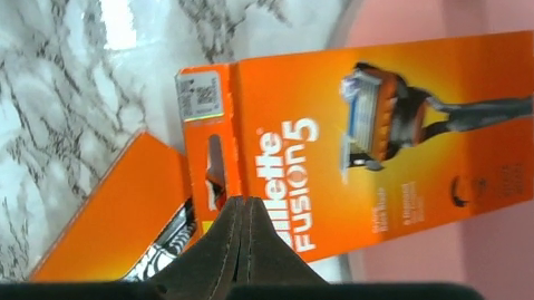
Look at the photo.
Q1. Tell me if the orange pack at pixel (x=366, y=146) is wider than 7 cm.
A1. yes

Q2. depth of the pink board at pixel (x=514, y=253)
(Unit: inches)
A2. roughly 11.6 in

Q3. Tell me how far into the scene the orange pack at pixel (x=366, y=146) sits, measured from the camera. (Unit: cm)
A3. roughly 21.3 cm

